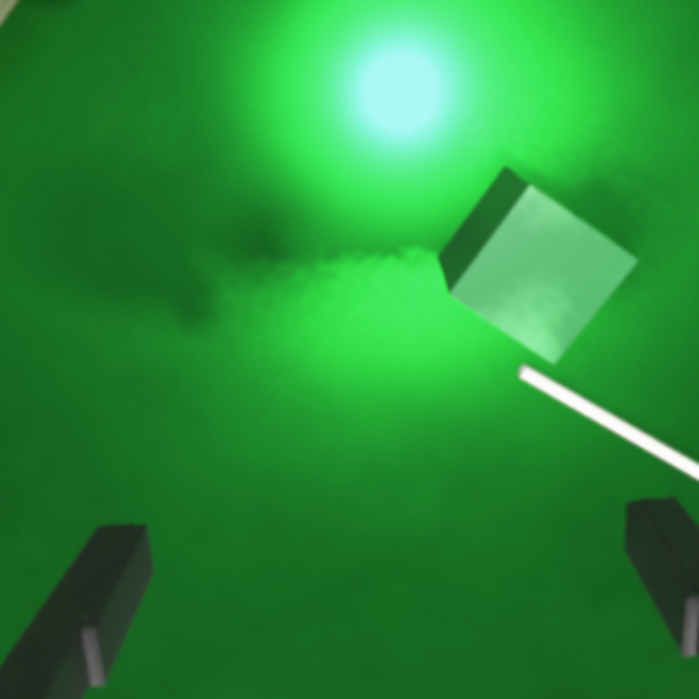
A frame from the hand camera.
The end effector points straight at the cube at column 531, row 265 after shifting 0.034 m right and 0.034 m up.
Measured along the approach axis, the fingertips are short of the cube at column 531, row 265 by 0.048 m.
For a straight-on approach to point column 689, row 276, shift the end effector 0.085 m right and 0.023 m up.
